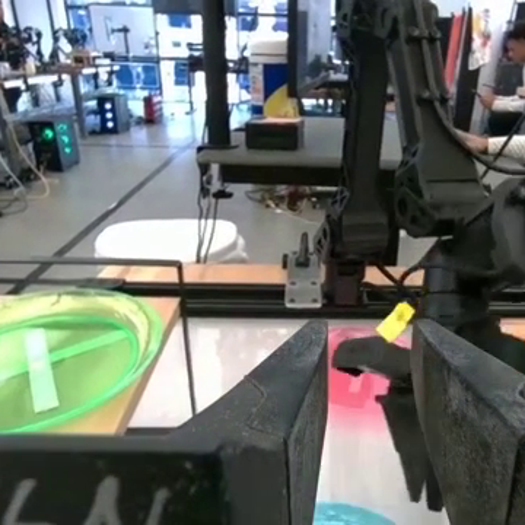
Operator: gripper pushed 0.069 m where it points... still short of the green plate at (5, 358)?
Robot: yes
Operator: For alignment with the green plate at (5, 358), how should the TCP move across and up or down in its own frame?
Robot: It's 22.3 cm left and 10.5 cm down.
